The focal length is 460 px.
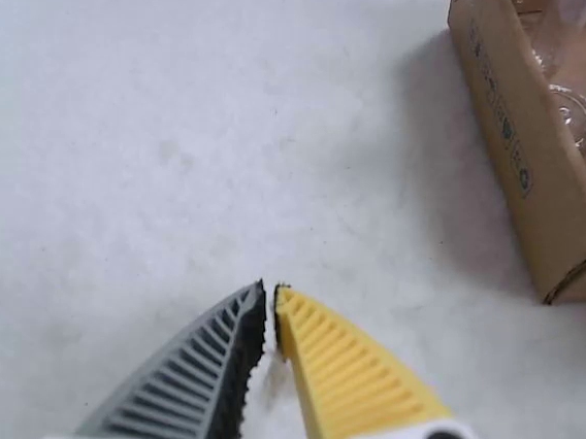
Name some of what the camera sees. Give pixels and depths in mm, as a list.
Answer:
- brown cardboard box (536, 218): 161 mm

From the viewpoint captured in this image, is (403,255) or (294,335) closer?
(294,335)

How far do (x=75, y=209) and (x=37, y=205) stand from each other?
0.02 m

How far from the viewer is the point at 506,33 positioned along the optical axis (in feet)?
0.56

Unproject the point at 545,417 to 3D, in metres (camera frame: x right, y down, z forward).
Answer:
(0.082, 0.064, 0.153)

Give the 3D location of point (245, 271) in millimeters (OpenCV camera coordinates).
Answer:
(-19, 21, 186)

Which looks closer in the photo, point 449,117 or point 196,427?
point 196,427

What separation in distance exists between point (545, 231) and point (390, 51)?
0.12 meters

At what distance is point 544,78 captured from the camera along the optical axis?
15.3cm

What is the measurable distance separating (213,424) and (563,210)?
0.12 m

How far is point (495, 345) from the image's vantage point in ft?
0.54

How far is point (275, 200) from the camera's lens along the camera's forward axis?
0.655 ft

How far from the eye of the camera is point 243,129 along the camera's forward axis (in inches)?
8.62

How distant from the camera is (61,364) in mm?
175

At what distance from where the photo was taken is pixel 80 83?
0.24 m

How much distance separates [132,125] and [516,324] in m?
0.19

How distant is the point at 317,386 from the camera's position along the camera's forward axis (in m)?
0.09

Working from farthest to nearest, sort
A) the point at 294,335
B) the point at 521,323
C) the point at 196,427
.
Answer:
the point at 521,323 > the point at 294,335 > the point at 196,427
